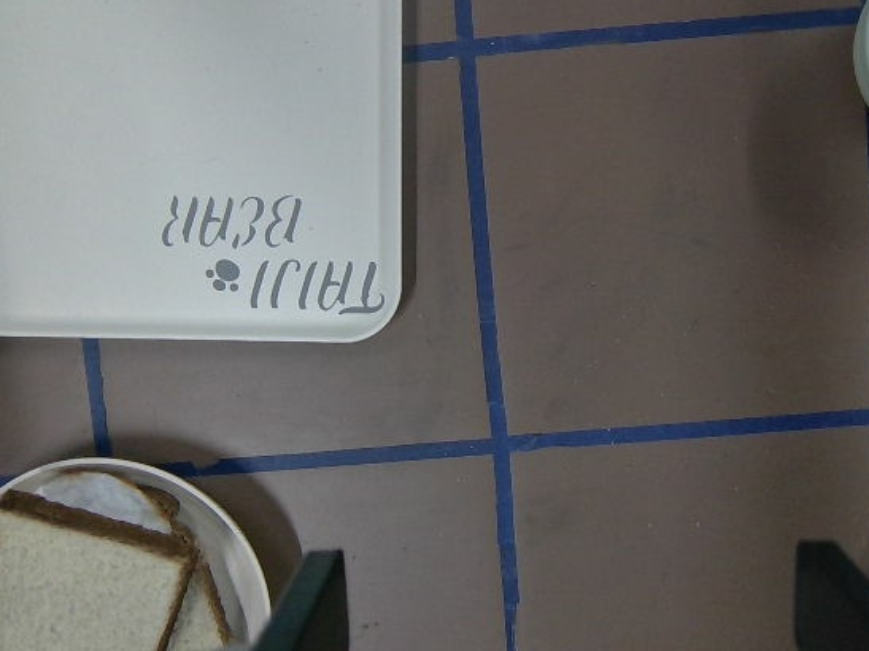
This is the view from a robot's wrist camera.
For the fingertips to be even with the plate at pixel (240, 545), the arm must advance 283 mm.
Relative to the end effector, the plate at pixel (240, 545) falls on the left.
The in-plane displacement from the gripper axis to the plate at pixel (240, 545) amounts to 180 mm to the left and 129 mm down.
